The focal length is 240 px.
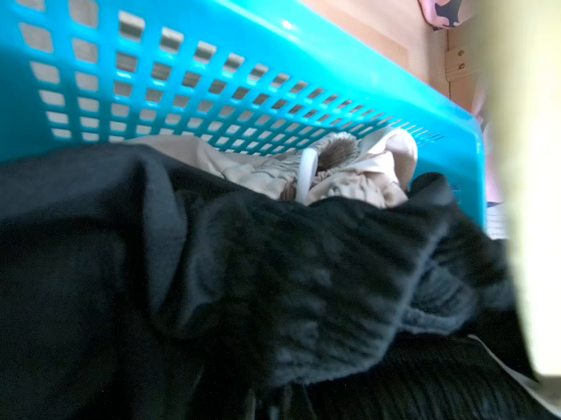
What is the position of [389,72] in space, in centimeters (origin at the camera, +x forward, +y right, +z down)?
(10.1, 4.6, -5.5)

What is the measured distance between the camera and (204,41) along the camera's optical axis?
0.210 feet

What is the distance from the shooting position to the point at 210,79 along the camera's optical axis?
0.078 meters

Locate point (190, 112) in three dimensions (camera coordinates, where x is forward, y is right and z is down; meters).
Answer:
(0.093, -0.037, -0.037)

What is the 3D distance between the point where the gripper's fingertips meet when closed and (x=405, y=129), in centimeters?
13.3

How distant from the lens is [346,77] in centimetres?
8.9

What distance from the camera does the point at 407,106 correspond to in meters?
0.116

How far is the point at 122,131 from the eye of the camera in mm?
95

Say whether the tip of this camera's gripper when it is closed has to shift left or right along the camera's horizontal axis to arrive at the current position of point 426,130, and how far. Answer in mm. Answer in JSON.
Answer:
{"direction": "right", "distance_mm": 98}

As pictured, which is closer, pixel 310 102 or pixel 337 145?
pixel 310 102

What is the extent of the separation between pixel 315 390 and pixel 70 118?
0.122 m

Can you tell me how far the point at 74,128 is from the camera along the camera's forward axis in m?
0.087

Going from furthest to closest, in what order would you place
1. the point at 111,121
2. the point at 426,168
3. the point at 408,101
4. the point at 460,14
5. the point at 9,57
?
1. the point at 460,14
2. the point at 426,168
3. the point at 408,101
4. the point at 111,121
5. the point at 9,57

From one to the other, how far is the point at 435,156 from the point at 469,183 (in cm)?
3.1

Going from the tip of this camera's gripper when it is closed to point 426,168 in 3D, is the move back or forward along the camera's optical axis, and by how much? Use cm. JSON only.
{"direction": "forward", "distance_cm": 10.8}

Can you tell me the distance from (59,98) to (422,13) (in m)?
0.417

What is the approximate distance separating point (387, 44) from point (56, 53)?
302mm

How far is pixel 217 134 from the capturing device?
0.364 ft

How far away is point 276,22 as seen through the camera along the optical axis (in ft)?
0.214

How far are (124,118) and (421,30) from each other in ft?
1.257

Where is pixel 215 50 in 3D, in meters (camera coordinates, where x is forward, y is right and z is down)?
(0.069, -0.020, -0.045)

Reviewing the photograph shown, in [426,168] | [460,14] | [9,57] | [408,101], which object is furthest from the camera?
[460,14]

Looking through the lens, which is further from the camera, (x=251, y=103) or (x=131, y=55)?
(x=251, y=103)

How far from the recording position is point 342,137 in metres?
0.129

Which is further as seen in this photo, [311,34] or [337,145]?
[337,145]

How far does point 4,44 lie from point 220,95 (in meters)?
0.056

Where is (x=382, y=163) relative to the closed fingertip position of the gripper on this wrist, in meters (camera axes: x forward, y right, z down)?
(0.024, 0.055, -0.070)
